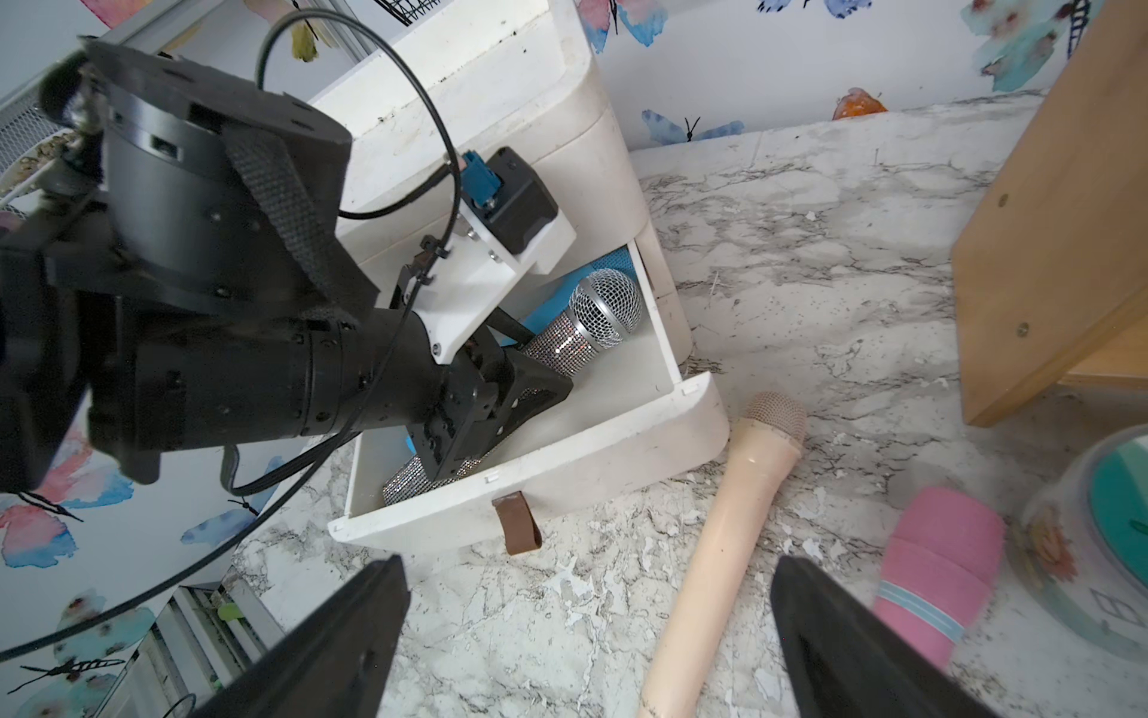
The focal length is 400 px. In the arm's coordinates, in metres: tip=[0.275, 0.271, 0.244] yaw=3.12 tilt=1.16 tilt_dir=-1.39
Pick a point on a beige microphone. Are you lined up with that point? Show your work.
Beige microphone: pixel (767, 437)
Spot straight below the gripper: (724, 654)
Offset right in the image ≈ 0.060 m
Offset up in the image ≈ 0.112 m
Image right, in the arm's axes = (cos(yaw), sin(yaw)) = (cos(3.12), sin(3.12)) = (-1.000, 0.022)
Image up, in the arm's axes = (-sin(yaw), cos(yaw)) = (-0.022, -1.000)
Move = offset right · image right + offset up · image up = 0.060 · (-1.000, 0.022) + 0.112 · (-0.022, -1.000) = (-0.062, -0.111) m
Goal = tip + move = (0.275, 0.271) + (-0.062, -0.111) = (0.213, 0.160) m
Length of the move = √((-0.062)² + (-0.111)²) = 0.127 m
Lined up (within 0.02 m)? 0.127 ≥ 0.02, so no
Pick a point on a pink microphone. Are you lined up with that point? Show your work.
Pink microphone: pixel (946, 544)
Spot straight below the gripper: (724, 654)
Offset right in the image ≈ 0.131 m
Offset up in the image ≈ 0.042 m
Image right, in the arm's axes = (cos(yaw), sin(yaw)) = (cos(3.12), sin(3.12)) = (-1.000, 0.022)
Image up, in the arm's axes = (-sin(yaw), cos(yaw)) = (-0.022, -1.000)
Move = offset right · image right + offset up · image up = 0.131 · (-1.000, 0.022) + 0.042 · (-0.022, -1.000) = (-0.132, -0.039) m
Goal = tip + move = (0.275, 0.271) + (-0.132, -0.039) = (0.143, 0.232) m
Length of the move = √((-0.132)² + (-0.039)²) = 0.138 m
Lined up (within 0.02 m)? 0.138 ≥ 0.02, so no
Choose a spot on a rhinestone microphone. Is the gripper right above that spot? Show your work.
Rhinestone microphone: pixel (600, 320)
Spot straight below the gripper: (724, 654)
Offset right in the image ≈ -0.019 m
Offset up in the image ≈ 0.148 m
Image right, in the arm's axes = (cos(yaw), sin(yaw)) = (cos(3.12), sin(3.12)) = (-1.000, 0.022)
Image up, in the arm's axes = (-sin(yaw), cos(yaw)) = (-0.022, -1.000)
Move = offset right · image right + offset up · image up = -0.019 · (-1.000, 0.022) + 0.148 · (-0.022, -1.000) = (0.016, -0.148) m
Goal = tip + move = (0.275, 0.271) + (0.016, -0.148) = (0.291, 0.123) m
Length of the move = √(0.016² + (-0.148)²) = 0.149 m
Lined up (within 0.02 m)? 0.149 ≥ 0.02, so no
